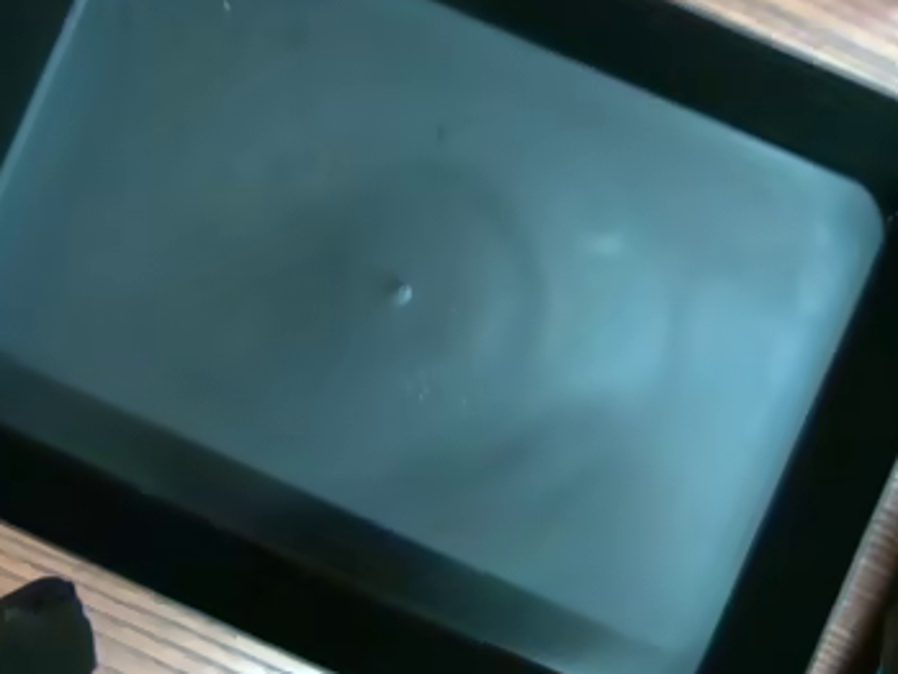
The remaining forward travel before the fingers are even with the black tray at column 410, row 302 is 15.8 centimeters.
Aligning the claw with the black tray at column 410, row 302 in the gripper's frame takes 2.2 centimeters to the left and 3.1 centimeters down.
